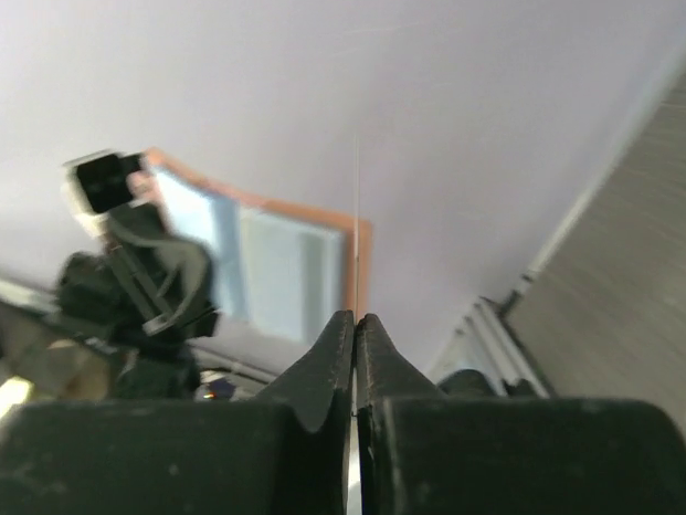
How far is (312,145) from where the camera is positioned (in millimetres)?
705

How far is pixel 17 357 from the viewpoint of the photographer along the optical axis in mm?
754

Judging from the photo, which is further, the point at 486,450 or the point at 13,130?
the point at 13,130

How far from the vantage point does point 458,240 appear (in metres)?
0.784

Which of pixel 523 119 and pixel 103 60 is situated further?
pixel 523 119

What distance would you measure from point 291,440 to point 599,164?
0.723 metres

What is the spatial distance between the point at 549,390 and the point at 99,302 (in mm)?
504

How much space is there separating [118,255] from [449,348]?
622 mm

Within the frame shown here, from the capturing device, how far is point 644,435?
1.23 inches

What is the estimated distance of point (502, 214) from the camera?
0.769 m

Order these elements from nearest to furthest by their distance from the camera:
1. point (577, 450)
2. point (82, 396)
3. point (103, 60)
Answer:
point (577, 450)
point (103, 60)
point (82, 396)

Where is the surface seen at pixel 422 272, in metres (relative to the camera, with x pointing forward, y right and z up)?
(0.805, 0.136, -0.025)

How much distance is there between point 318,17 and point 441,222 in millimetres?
351

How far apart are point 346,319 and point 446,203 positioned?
2.137 ft

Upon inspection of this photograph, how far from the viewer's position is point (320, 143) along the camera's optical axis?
0.705m

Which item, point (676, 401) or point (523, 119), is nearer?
point (676, 401)

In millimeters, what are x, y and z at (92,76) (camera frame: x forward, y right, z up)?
(650, -333, 241)

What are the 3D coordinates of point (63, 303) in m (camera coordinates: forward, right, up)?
(0.407, -0.233, -0.038)

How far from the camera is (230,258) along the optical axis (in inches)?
11.71

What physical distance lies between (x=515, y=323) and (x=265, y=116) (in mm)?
467

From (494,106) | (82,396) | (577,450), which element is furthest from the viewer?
(82,396)

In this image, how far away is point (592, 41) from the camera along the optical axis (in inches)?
26.19

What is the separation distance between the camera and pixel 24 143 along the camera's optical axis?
0.676 meters
